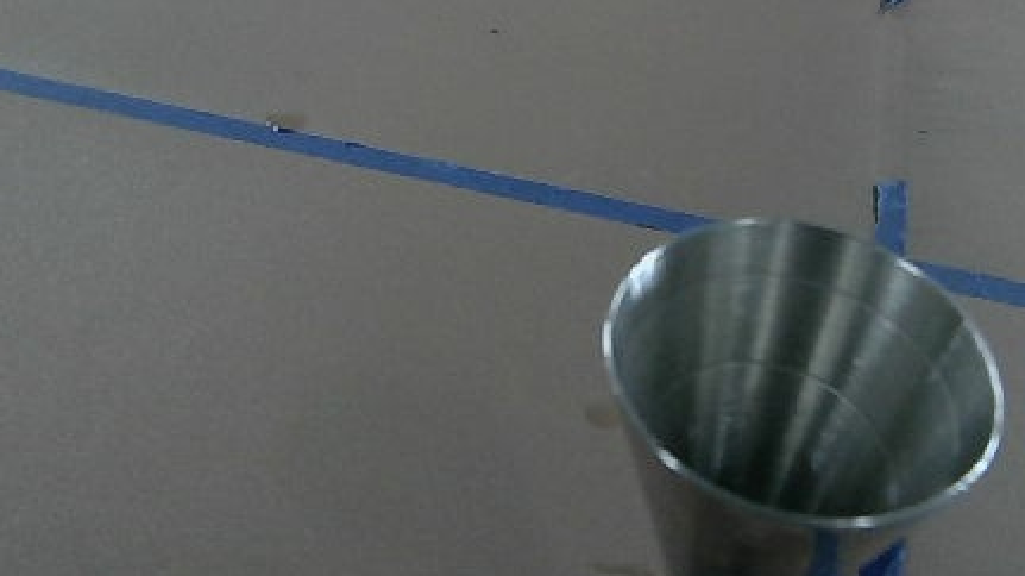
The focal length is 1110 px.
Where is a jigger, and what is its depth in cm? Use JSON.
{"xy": [807, 391], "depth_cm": 15.8}
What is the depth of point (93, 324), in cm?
27.9
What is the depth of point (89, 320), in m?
0.28
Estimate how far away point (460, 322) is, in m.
0.29
